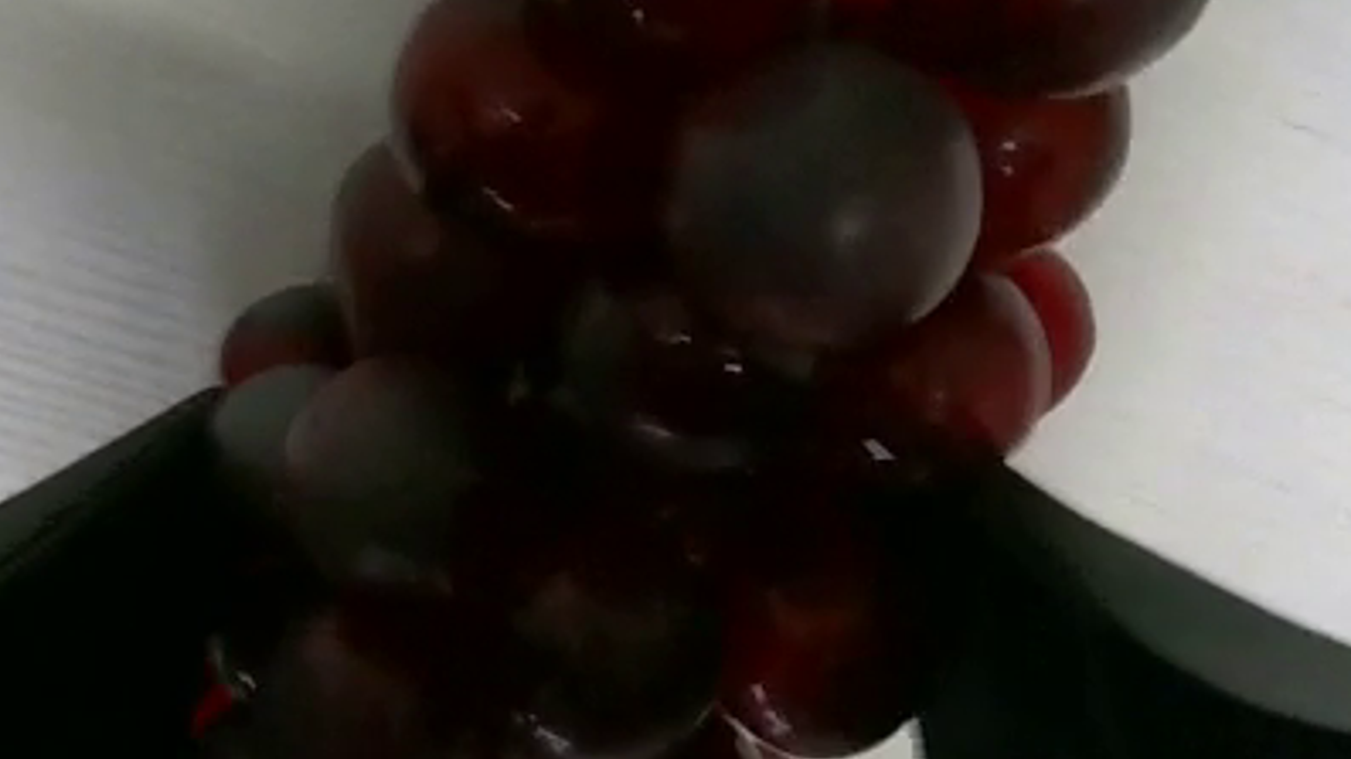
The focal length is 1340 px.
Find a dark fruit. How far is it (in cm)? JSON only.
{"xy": [828, 182], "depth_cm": 8.7}
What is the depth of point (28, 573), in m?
0.097
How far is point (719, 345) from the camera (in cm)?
9.8
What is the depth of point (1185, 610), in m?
0.087
